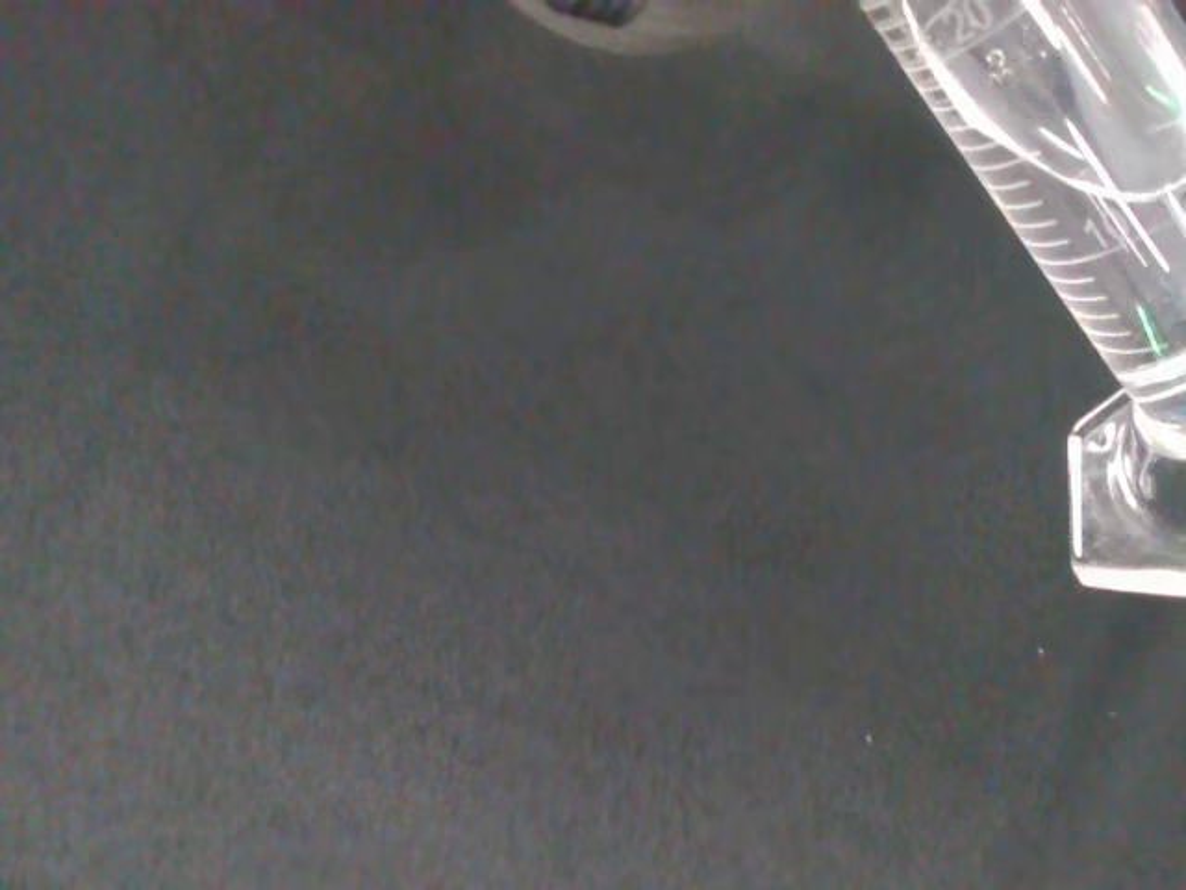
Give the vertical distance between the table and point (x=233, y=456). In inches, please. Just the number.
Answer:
0.0
